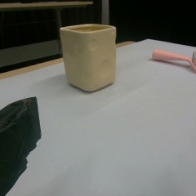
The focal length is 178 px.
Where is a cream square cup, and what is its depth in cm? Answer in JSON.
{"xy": [88, 57], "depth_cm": 29.6}
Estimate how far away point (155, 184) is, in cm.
17.1
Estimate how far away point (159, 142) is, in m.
0.22
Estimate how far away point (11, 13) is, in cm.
162.3
